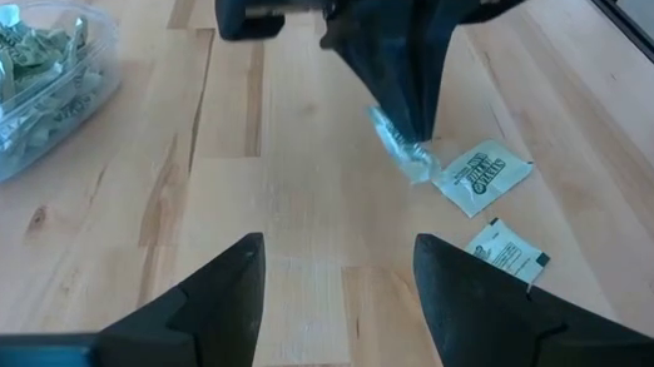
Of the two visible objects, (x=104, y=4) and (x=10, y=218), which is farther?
(x=104, y=4)

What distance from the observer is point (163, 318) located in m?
0.061

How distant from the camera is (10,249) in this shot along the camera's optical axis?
0.209 metres

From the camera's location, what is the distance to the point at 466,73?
1.065 feet

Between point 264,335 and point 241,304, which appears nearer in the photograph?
point 241,304

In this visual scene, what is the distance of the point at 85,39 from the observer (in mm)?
246

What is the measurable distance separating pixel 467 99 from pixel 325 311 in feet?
0.634

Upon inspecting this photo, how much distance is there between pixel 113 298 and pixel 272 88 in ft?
0.590

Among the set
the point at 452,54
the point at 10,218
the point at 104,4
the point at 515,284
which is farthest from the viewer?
the point at 104,4

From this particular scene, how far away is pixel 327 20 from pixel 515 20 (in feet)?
0.780

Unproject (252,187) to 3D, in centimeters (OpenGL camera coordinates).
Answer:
(-4.5, -0.2, -24.4)

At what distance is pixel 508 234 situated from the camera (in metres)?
0.229

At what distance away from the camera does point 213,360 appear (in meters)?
0.063

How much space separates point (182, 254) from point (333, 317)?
0.087 m

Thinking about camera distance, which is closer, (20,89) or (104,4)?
(20,89)

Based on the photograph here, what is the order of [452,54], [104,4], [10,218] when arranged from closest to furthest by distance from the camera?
[10,218] < [452,54] < [104,4]

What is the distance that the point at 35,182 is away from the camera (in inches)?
9.37

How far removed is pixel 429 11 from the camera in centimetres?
20.8

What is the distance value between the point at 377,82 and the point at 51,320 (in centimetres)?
20.6

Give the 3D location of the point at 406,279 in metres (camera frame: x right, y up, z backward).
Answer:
(0.041, -0.050, -0.212)

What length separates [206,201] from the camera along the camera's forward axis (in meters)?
0.236

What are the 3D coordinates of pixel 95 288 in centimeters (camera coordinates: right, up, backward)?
(-11.8, -5.4, -19.9)

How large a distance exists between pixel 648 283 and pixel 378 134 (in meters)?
0.167
